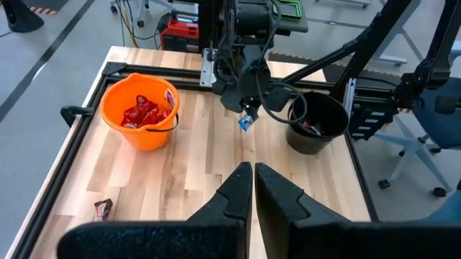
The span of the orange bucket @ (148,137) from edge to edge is 17.2 cm.
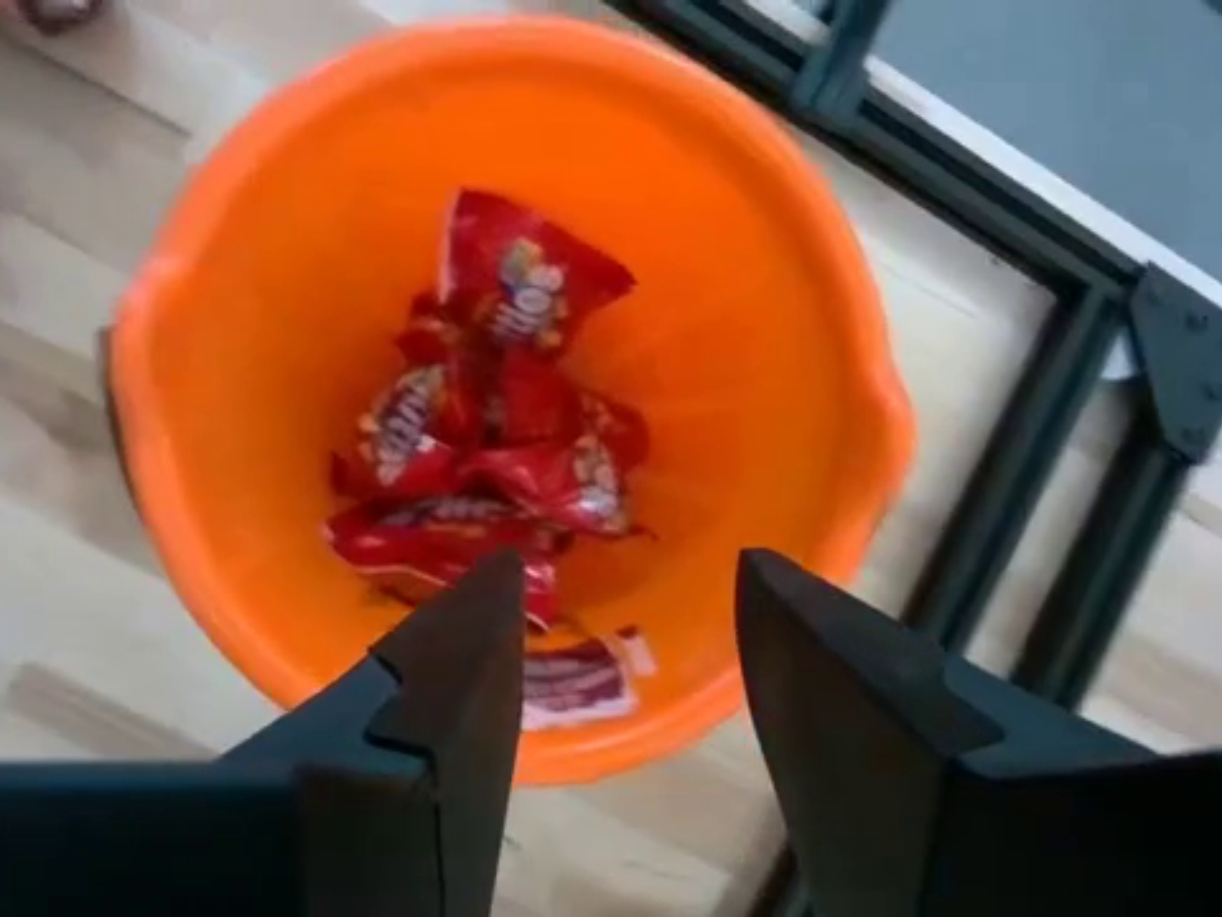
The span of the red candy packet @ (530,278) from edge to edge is 5.1 cm.
